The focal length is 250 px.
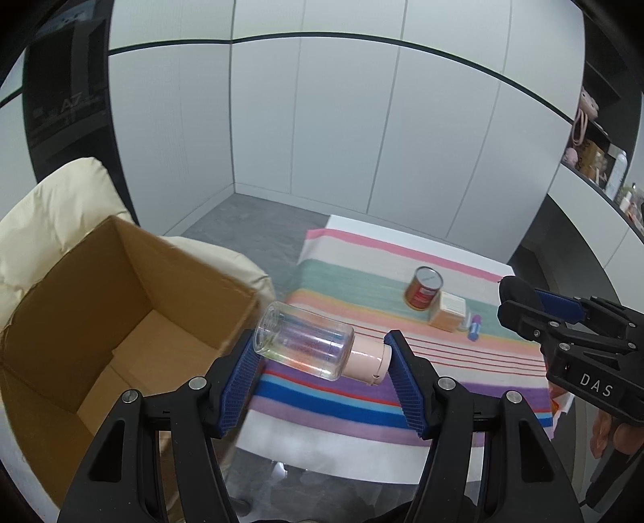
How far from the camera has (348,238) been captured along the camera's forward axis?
0.556 metres

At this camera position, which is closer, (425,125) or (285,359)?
(285,359)

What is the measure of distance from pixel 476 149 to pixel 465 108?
0.204 metres

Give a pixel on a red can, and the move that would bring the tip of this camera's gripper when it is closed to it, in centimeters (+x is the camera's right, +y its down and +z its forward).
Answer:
[423, 289], offset (17.5, -0.6, 26.6)

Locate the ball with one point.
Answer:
(517, 288)

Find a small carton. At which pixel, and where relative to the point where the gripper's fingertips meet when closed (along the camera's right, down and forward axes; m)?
[449, 312], offset (0.214, 0.032, 0.237)

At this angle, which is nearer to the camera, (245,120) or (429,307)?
(429,307)

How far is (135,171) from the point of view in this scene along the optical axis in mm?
776

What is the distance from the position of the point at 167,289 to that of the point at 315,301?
24.3 centimetres

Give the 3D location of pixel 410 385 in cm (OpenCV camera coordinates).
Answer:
(3.2, 4.0, 7.7)

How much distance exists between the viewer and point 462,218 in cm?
113.5

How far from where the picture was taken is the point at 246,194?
155.2cm

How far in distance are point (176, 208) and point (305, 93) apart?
890 millimetres

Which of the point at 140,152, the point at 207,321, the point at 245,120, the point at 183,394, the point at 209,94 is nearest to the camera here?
the point at 183,394

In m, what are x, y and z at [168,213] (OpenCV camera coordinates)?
(-0.783, -0.305, 1.072)

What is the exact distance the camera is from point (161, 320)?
391 mm

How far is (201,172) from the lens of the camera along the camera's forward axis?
3.901 ft

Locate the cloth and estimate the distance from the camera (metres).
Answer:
(362,274), 0.480 metres

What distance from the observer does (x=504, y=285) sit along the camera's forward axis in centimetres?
14.8

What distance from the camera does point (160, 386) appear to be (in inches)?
12.00

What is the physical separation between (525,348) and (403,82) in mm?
1096

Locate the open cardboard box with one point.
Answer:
(101, 306)

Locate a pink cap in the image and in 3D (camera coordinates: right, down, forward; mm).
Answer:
(366, 359), at (19, 37, 98)
